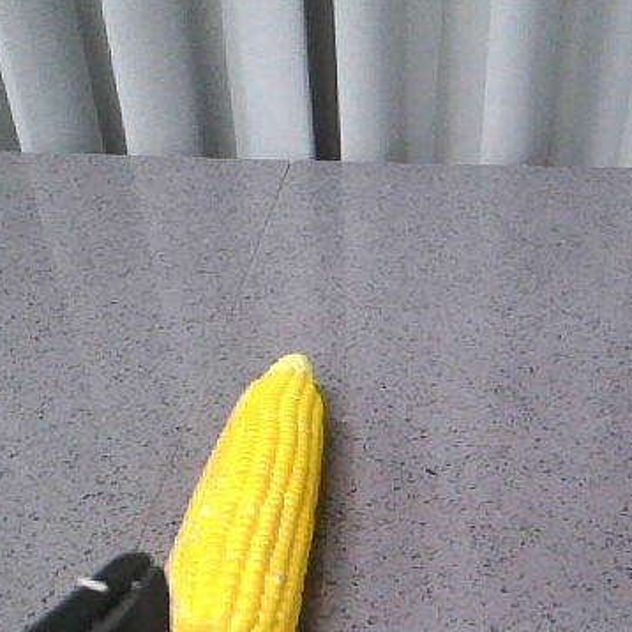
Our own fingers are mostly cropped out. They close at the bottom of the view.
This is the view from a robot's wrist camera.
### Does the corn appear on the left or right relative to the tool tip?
For alignment with the corn, the direction of travel is left.

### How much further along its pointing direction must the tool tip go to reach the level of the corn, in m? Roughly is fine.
The fingertips would come level with the corn after a forward move of 0.17 meters.

